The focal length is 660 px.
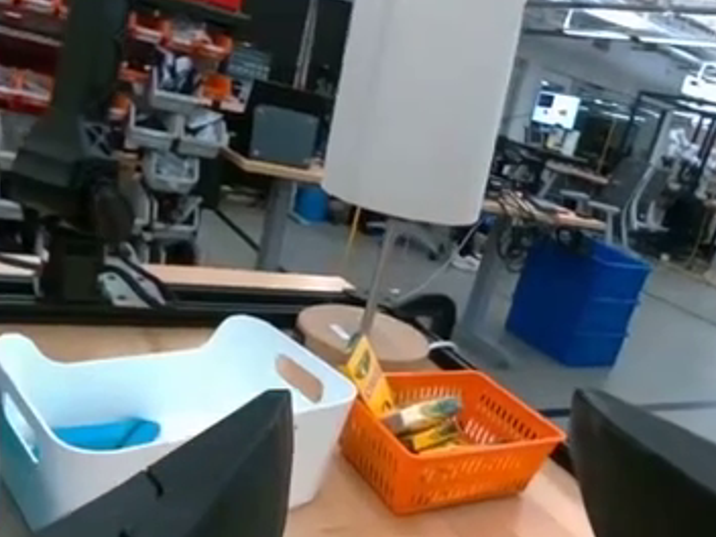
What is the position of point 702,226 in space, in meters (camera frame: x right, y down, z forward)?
(2.737, -0.328, 5.181)

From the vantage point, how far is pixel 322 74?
4.242 m

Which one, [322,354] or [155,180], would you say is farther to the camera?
[155,180]

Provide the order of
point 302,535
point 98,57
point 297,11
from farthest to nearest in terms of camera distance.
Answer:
point 297,11 → point 98,57 → point 302,535

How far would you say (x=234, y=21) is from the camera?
7.128 ft

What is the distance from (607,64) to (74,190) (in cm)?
534.2

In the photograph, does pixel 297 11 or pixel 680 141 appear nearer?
pixel 297 11

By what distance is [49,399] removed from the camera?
418mm

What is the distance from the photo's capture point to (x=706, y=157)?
5.012 m

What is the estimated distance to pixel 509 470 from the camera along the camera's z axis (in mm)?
477

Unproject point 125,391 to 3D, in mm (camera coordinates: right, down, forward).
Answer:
(-161, 85, 452)

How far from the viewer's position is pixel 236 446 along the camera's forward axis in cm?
8.1

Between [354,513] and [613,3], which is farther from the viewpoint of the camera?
[613,3]

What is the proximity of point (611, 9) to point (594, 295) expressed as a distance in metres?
2.791

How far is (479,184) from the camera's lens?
610 mm

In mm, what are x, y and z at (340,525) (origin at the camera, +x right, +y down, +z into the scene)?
(-11, 168, 421)

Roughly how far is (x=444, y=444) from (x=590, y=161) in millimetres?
5194

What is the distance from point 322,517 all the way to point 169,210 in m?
1.972

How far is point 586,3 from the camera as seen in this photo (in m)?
5.045

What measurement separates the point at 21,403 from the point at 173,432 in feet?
0.496

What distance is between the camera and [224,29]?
220.1 cm

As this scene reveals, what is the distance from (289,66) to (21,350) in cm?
403.3

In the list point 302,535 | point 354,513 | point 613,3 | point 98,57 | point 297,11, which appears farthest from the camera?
point 613,3
